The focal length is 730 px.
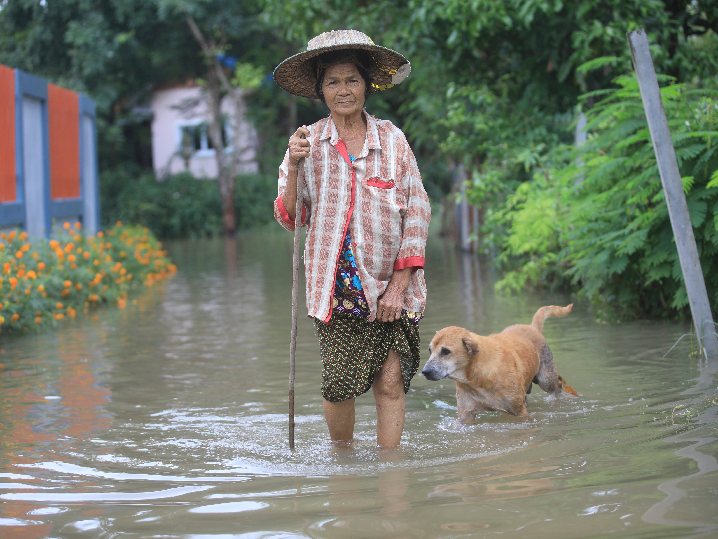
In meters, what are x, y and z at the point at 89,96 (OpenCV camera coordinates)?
(-9.38, -6.01, 25.64)

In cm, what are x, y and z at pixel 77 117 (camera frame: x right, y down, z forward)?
(-563, -304, 1471)

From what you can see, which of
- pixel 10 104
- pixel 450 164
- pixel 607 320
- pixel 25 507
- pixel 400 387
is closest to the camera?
pixel 25 507

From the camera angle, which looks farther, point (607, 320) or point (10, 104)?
point (10, 104)

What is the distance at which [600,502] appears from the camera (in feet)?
9.86

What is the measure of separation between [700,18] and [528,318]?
6506 millimetres

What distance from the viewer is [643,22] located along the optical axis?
36.4 feet

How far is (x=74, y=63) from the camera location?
25324mm

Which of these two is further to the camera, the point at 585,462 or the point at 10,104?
the point at 10,104

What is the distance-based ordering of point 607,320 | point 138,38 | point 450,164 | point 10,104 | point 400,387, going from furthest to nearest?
point 138,38
point 450,164
point 10,104
point 607,320
point 400,387

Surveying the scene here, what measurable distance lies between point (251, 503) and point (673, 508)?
5.89 ft

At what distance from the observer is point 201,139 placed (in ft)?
112

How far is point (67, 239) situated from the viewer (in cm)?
1115

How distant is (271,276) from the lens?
45.8ft

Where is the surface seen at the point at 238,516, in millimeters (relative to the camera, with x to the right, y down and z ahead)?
(-520, 1067, 3170)

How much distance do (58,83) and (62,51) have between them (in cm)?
151

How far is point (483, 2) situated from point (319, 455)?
8600mm

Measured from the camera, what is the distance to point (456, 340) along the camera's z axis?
4558 mm

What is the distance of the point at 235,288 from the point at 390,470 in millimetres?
9049

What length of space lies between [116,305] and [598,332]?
7.10 meters

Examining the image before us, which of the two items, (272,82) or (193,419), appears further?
(272,82)

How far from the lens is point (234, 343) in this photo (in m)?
7.69

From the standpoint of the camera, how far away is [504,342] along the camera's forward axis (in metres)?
4.98
